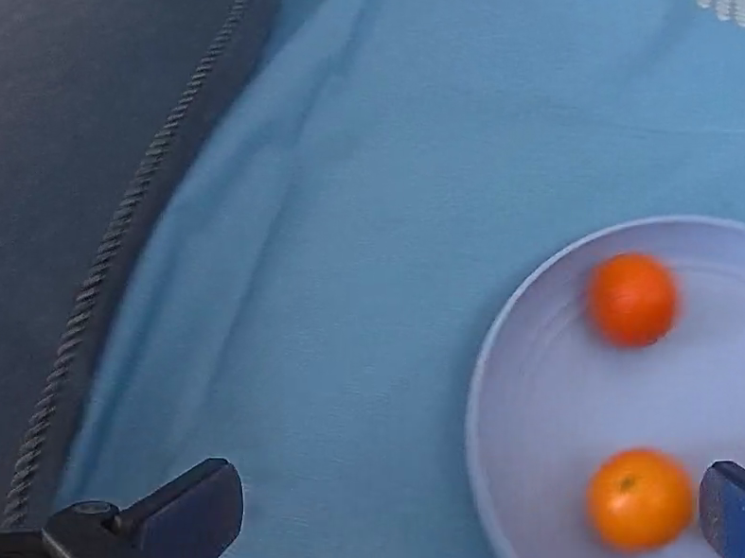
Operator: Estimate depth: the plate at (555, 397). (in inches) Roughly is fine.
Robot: Somewhere near 10 in.
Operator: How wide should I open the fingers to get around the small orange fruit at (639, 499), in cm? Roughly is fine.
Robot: I'd put it at 4 cm.
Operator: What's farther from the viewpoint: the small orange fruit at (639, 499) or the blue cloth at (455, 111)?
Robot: The blue cloth is further.
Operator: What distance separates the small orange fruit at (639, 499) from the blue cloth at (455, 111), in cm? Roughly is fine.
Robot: About 21 cm apart.
